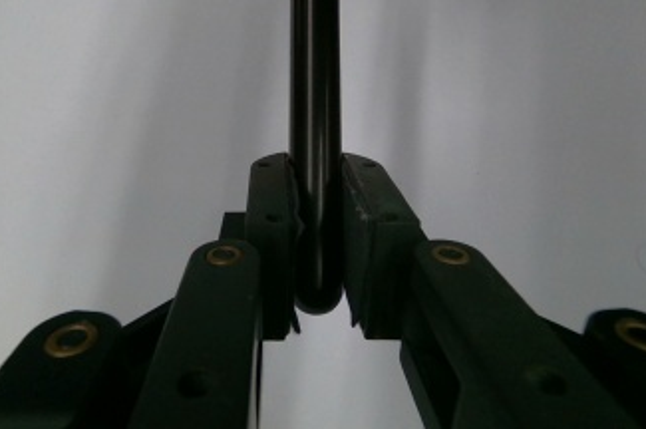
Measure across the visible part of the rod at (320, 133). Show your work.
Actual size ≈ 1.1 cm
Edge pixels: (291, 133), (338, 133)
Size in the image = 338 − 291 = 47 px
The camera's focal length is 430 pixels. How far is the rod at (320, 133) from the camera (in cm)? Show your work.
Distance = focal length × actual size / size in the image = 430 × 1.1 / 47 = 10.1 cm
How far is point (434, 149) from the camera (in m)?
0.181
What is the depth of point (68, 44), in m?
0.203
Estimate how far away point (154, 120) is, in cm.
18.9
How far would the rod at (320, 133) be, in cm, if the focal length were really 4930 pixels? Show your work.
Distance = focal length × actual size / size in the image = 4930 × 1.1 / 47 = 115.4 cm
